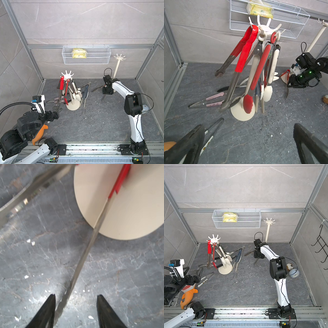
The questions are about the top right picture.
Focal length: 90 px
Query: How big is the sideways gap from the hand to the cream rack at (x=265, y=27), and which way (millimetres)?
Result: 42 millimetres right.
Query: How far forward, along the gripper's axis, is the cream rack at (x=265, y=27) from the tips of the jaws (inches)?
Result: 7.7 inches.
